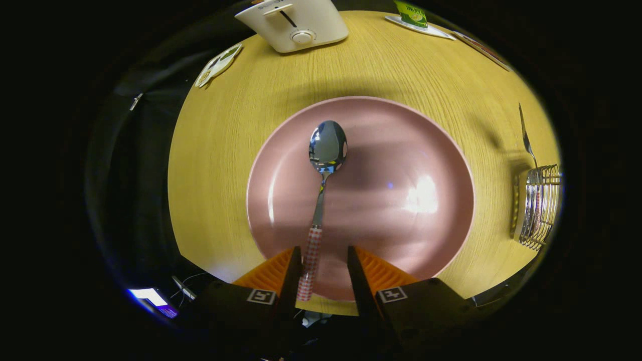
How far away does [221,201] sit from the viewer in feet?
0.639

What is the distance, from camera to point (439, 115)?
4.71 inches

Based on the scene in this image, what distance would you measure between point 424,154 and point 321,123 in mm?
99

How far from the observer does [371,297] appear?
0.067 meters

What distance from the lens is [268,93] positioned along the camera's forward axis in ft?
0.592

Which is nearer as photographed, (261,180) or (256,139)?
(261,180)

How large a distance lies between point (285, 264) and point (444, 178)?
0.154 m

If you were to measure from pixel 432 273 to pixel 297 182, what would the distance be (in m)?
0.160

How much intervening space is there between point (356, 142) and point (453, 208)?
0.365 ft

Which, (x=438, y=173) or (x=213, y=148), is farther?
(x=213, y=148)

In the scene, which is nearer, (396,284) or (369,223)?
(396,284)

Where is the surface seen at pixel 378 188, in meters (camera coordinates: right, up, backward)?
(0.046, -0.001, -0.137)

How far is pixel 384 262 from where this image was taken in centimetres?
10.5

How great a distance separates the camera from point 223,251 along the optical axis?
0.199 meters

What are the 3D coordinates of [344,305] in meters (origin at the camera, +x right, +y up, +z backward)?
(0.025, -0.173, -0.155)

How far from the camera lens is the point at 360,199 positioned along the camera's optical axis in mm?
142

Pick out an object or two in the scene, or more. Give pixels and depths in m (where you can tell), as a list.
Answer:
- flat patterned coaster (218, 65)
- cream plastic toaster (296, 22)
- wire cutlery holder (541, 210)
- spoon (323, 185): 0.145 m
- fork (525, 135)

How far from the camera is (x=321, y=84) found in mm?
158
